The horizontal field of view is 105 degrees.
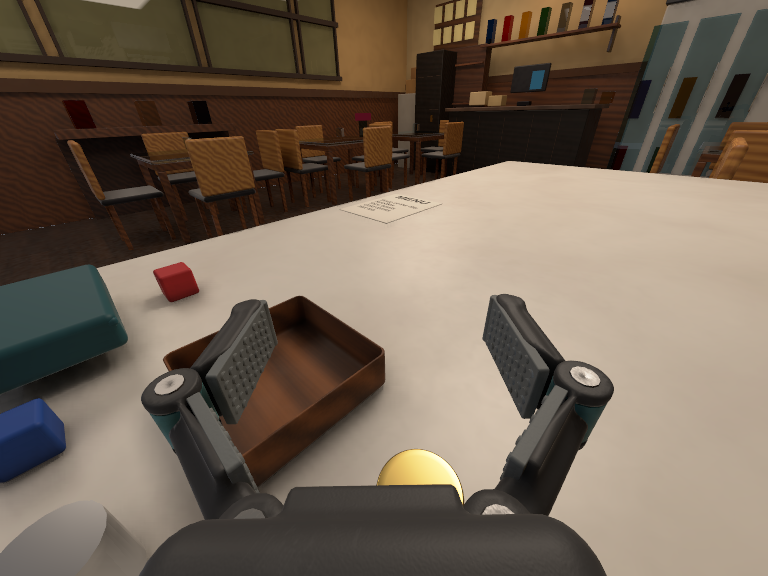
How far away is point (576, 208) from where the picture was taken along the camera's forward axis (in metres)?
0.958

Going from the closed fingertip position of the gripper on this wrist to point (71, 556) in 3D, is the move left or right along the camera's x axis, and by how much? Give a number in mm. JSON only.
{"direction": "left", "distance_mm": 180}

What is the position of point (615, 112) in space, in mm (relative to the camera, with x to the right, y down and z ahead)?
(3219, -2440, 4148)

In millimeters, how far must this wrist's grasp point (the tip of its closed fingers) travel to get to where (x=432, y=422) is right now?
222

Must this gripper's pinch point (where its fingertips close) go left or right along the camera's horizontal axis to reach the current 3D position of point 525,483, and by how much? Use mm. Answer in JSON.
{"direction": "right", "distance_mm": 35}

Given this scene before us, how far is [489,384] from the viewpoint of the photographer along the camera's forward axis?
35.2 cm

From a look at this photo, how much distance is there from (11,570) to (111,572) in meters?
0.048

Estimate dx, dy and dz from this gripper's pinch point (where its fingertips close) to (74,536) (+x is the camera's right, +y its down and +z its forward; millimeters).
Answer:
(-187, 138, 47)

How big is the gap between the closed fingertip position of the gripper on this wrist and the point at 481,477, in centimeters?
21.8

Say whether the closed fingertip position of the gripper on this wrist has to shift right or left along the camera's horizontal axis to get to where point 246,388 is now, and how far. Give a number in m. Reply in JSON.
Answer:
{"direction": "left", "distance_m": 0.049}

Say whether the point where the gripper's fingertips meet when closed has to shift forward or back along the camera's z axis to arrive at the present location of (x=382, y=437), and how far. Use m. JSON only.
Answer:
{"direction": "forward", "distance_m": 0.162}

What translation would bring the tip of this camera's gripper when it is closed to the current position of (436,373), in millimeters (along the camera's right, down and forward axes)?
(67, 92, 233)

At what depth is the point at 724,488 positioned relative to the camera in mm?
252

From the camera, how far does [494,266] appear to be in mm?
616

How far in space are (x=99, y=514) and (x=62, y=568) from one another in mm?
26

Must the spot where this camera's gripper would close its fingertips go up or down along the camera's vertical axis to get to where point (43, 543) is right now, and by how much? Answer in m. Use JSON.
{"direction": "down", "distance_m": 0.140}

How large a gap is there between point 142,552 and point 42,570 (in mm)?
61

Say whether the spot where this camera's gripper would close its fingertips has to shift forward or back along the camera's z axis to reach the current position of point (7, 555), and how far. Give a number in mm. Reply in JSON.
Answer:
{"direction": "forward", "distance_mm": 39}

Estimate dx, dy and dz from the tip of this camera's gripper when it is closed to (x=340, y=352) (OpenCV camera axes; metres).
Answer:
(-0.056, 0.073, 0.264)

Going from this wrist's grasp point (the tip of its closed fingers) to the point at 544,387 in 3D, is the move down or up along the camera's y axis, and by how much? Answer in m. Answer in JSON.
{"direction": "down", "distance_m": 0.020}
